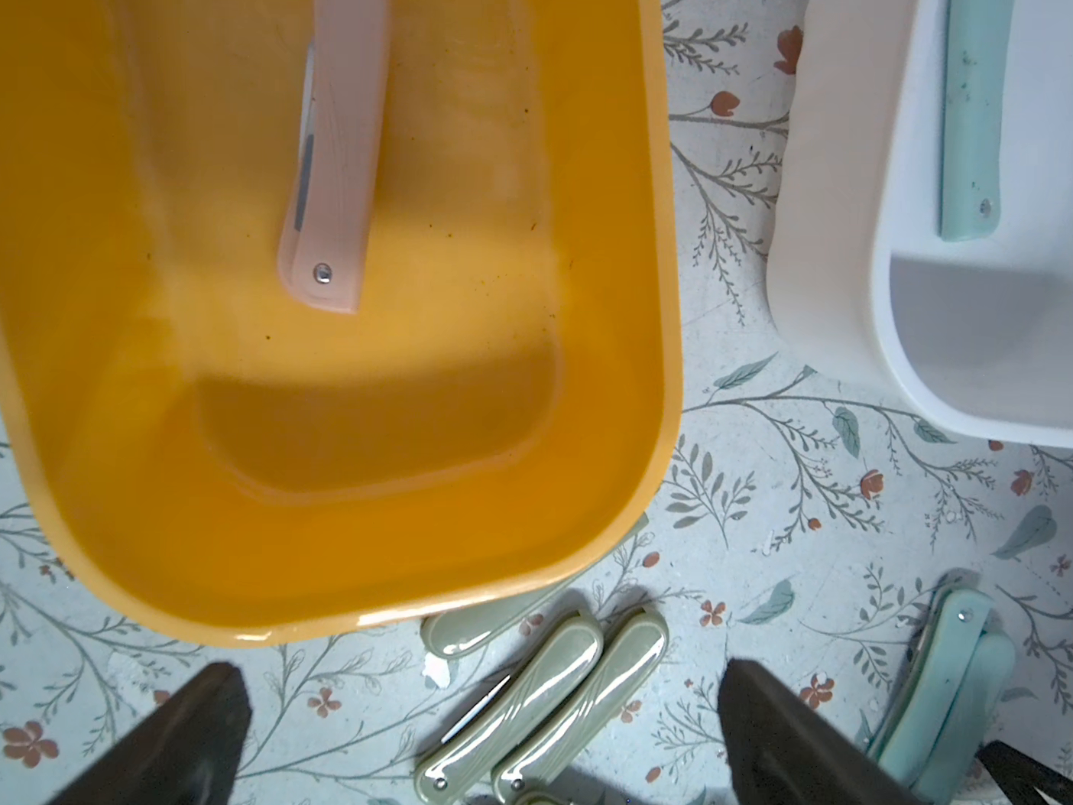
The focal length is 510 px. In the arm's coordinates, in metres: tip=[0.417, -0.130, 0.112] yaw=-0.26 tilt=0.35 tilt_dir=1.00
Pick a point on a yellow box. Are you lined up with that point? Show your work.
Yellow box: at (289, 471)
Going straight down, the gripper lands at: (475, 553)
Offset right in the picture ≈ -0.065 m
Offset up in the picture ≈ 0.014 m
Picture right, in the arm's axes = (cos(yaw), sin(yaw)) = (cos(-0.26), sin(-0.26)) = (0.966, -0.257)
Picture up, in the arm's axes = (-sin(yaw), cos(yaw)) = (0.257, 0.966)
Move = offset right * picture right + offset up * picture up = -0.065 * (0.966, -0.257) + 0.014 * (0.257, 0.966) = (-0.059, 0.030) m
New position = tip + move = (0.417, -0.130) + (-0.059, 0.030) = (0.358, -0.100) m
Length of the move = sqrt((-0.059)^2 + 0.030^2) = 0.066 m
Lined up (within 0.02 m)? 0.066 >= 0.02, so no
